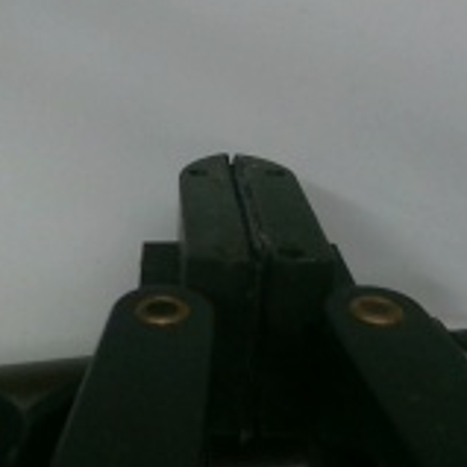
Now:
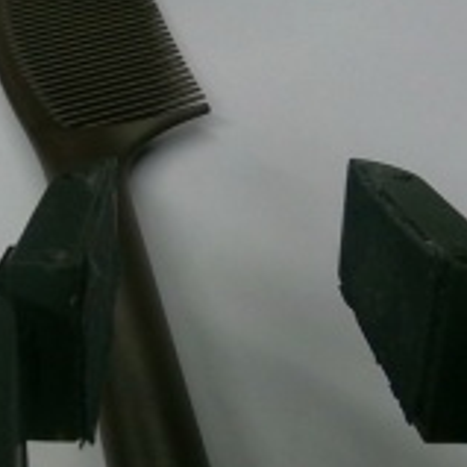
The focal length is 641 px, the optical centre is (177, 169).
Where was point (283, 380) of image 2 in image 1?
out of view
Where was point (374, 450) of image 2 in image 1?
out of view
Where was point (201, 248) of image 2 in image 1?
out of view
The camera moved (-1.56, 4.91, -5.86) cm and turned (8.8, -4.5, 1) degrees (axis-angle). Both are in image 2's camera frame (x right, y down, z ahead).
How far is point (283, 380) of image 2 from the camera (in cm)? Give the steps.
Same point in image 1: out of view, so can't triangulate
Depth ≈ 13.6 cm
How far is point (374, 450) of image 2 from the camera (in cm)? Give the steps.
Same point in image 1: out of view, so can't triangulate
Depth ≈ 12.7 cm
